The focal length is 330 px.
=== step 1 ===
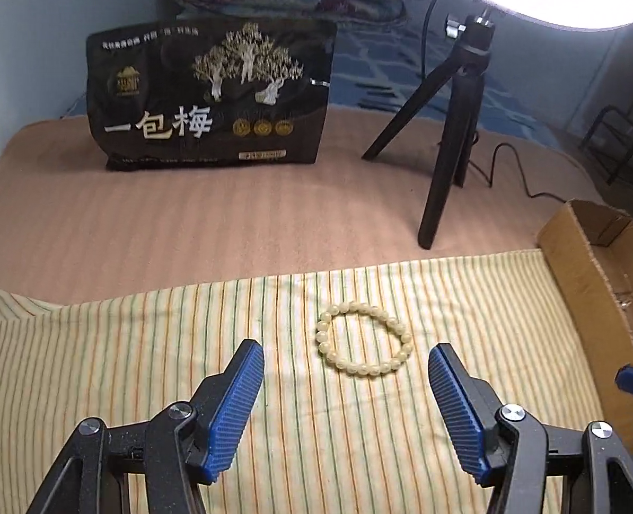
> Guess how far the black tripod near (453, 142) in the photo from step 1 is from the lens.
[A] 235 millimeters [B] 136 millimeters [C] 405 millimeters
[A]
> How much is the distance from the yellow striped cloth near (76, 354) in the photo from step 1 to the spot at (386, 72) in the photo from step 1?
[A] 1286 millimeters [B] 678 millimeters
[B]
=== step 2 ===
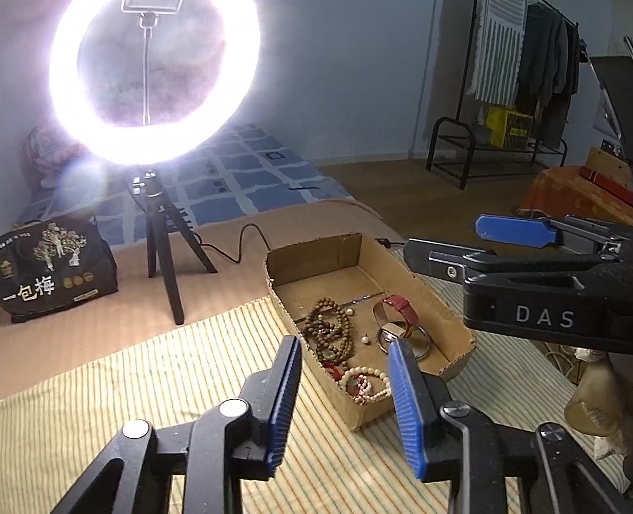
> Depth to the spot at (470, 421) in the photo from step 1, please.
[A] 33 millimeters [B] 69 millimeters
[B]
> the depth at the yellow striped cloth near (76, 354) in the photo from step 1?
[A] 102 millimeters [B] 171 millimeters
[B]
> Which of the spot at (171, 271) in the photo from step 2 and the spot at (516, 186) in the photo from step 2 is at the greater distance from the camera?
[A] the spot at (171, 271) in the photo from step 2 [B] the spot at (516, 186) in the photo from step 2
[B]
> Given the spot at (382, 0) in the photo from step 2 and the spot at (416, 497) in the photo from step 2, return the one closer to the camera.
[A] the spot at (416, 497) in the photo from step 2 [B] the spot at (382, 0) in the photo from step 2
[A]
